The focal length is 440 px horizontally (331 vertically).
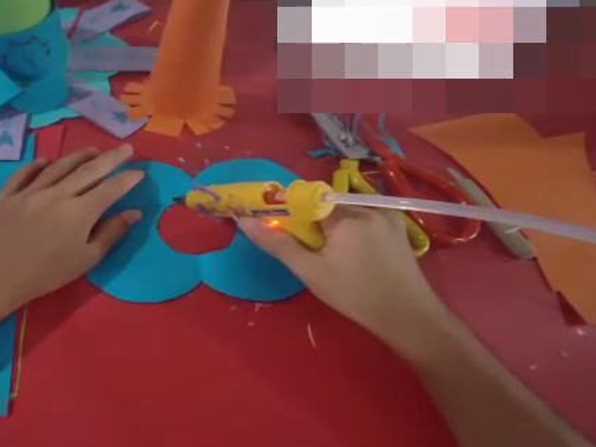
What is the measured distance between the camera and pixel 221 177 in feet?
1.23

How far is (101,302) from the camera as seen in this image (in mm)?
281

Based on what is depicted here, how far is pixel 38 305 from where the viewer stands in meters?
0.27

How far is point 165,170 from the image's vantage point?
0.36m

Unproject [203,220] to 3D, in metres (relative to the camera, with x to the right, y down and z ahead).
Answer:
(-0.069, -0.005, 0.348)

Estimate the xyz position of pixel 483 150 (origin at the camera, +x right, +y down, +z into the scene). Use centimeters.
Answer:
(14.3, -7.5, 48.4)

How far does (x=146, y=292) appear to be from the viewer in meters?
0.30

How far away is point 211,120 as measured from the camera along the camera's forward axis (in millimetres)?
409

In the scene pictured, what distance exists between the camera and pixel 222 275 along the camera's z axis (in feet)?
1.08

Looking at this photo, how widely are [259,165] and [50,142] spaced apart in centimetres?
17.7

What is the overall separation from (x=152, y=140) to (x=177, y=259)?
14.4 cm

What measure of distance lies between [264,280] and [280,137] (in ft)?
0.57

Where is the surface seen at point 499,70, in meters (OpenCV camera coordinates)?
(0.221, -0.238, 0.734)

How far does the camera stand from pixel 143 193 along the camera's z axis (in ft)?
1.11

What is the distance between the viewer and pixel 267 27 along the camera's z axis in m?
0.48
